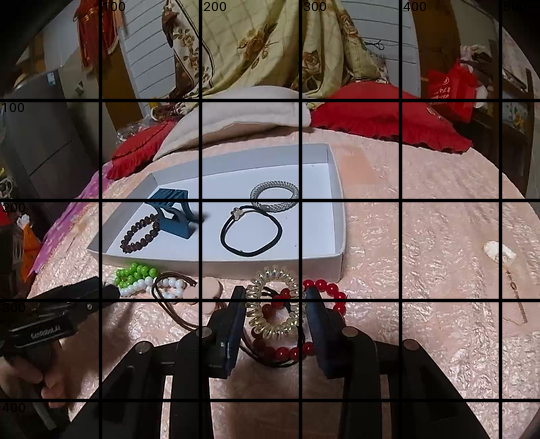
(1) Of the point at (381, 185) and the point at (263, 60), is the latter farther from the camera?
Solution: Yes
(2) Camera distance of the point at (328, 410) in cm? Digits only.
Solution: 9.1
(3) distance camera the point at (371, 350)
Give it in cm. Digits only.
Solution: 6.3
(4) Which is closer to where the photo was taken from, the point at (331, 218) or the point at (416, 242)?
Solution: point at (416, 242)
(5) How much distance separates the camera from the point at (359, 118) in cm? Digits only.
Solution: 36.1
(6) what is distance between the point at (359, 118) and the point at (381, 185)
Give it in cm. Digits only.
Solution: 23.5
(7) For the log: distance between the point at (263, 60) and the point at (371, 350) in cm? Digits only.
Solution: 103.2
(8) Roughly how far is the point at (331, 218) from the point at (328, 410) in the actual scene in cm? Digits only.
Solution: 17.2
